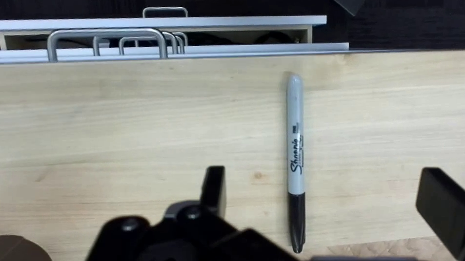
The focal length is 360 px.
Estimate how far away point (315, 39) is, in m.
1.103
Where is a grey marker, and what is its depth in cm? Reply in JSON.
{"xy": [295, 86], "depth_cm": 24.9}
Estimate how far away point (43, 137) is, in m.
0.237
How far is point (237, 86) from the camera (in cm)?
24.7
